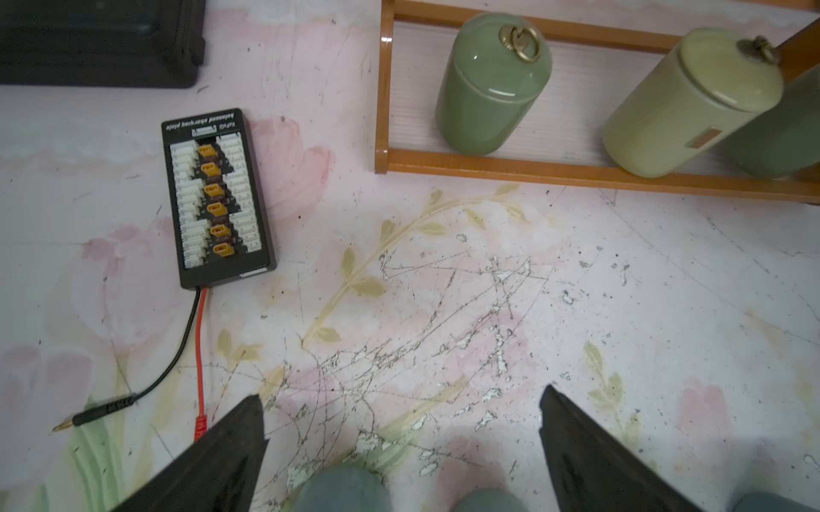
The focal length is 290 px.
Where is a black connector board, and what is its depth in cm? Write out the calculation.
Pixel: (218, 205)
Edge pixels: (198, 115), (229, 280)
Apparent span = √((229 - 198)² + (280 - 115)²) = 168 px
Actual span ≈ 14.3 cm
Distance = focal length × actual span / apparent span = 290 × 14.3 / 168 = 24.7 cm
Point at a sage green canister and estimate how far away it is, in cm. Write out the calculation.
Pixel: (499, 66)
Edge pixels: (445, 72), (536, 98)
Apparent span = √((536 - 445)² + (98 - 72)²) = 95 px
Actual span ≈ 6.9 cm
Distance = focal length × actual span / apparent span = 290 × 6.9 / 95 = 21.1 cm
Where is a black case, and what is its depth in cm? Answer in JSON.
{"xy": [135, 43], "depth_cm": 22.9}
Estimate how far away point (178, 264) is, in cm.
22.3
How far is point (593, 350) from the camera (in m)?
0.260
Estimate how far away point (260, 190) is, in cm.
25.5
